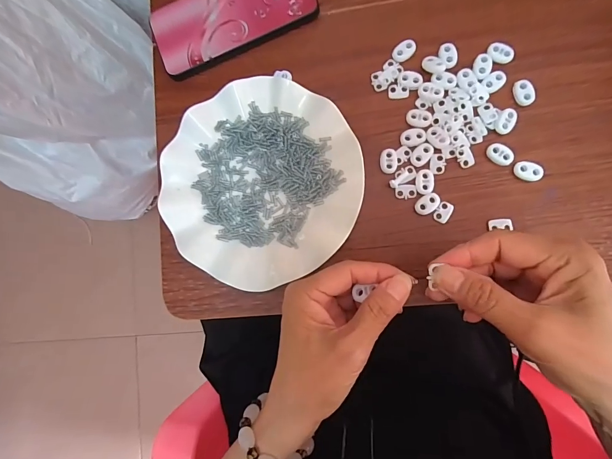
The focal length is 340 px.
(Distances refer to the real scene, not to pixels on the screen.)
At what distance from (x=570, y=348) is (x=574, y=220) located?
0.162 metres

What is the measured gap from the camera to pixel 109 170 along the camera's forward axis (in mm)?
616

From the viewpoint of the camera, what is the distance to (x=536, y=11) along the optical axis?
0.996ft

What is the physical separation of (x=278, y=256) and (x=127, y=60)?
1.581ft

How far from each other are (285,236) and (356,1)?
0.244 m

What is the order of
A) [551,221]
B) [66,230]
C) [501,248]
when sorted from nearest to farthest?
[501,248] < [551,221] < [66,230]

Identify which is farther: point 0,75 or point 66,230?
point 66,230

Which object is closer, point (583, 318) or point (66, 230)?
point (583, 318)

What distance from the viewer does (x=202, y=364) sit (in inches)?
17.04

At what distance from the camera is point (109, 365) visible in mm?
1582

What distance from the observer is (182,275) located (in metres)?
0.330

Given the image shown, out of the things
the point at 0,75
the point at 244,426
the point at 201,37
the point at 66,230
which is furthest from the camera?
the point at 66,230

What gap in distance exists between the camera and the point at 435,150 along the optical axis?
0.304 meters

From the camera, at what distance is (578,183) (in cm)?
29.0

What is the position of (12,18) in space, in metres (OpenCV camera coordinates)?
(-0.386, -0.278, 0.443)

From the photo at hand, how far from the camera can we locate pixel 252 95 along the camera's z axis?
318 millimetres

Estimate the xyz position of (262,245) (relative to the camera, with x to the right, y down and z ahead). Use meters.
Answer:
(-0.041, 0.015, 0.314)

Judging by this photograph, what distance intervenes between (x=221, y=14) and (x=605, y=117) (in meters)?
0.367

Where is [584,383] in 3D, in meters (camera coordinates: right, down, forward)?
(0.144, 0.080, 0.174)

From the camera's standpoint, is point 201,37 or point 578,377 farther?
point 201,37

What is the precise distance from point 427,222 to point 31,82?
0.545m

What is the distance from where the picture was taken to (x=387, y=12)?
32.7 cm

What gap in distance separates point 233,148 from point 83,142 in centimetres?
39.2
